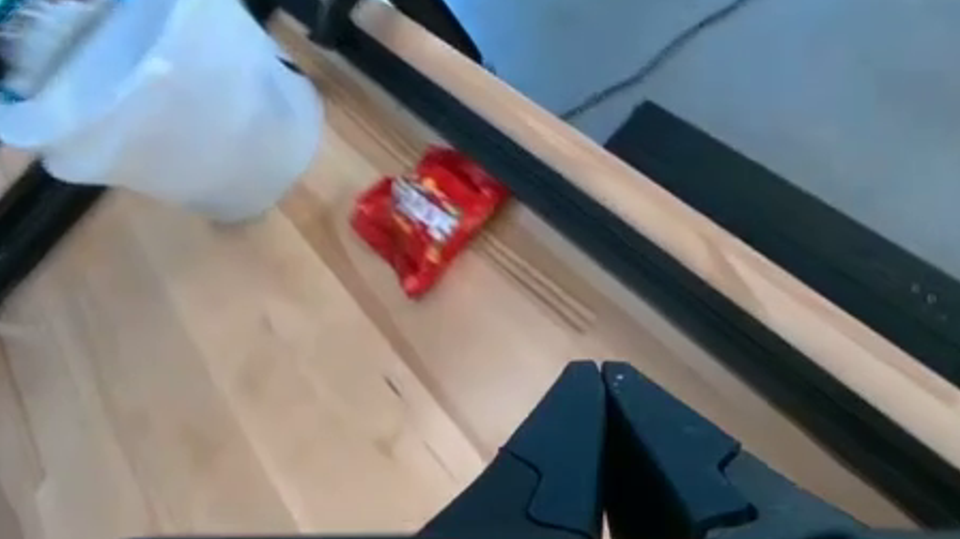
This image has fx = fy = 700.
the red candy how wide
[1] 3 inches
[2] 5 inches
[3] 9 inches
1
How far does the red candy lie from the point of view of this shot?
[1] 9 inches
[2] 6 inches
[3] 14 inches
3
